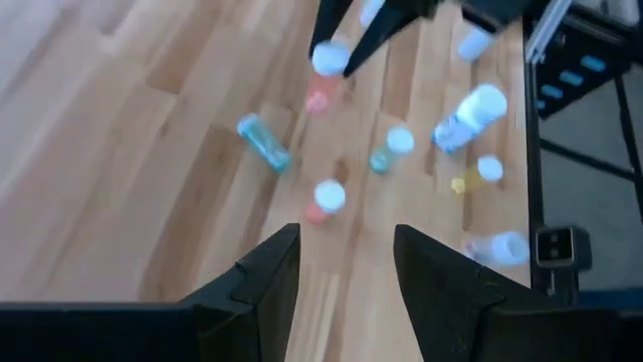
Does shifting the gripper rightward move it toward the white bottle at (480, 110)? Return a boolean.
true
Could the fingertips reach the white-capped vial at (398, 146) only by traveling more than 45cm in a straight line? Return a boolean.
false
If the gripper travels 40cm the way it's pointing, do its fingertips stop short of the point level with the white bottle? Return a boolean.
false
